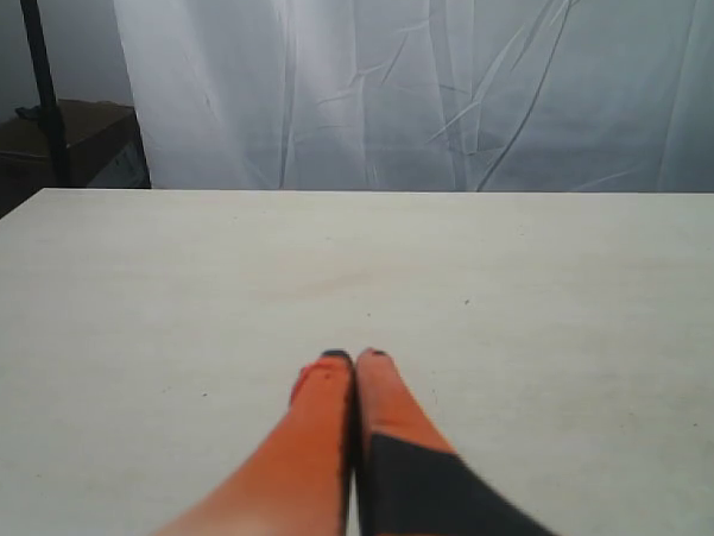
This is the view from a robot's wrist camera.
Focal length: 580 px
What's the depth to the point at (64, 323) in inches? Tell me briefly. Depth: 18.6 in.
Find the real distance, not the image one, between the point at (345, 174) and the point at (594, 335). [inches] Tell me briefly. I get 18.2 in.
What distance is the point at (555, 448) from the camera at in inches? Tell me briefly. About 14.2 in.
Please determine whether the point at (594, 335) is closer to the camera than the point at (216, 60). Yes.
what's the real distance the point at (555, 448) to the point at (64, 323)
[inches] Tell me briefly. Straight line: 14.7 in.
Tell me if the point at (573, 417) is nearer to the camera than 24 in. Yes.
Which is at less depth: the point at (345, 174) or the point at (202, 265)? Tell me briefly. The nearer one is the point at (202, 265).
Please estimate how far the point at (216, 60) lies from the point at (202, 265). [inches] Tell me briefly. 12.9 in
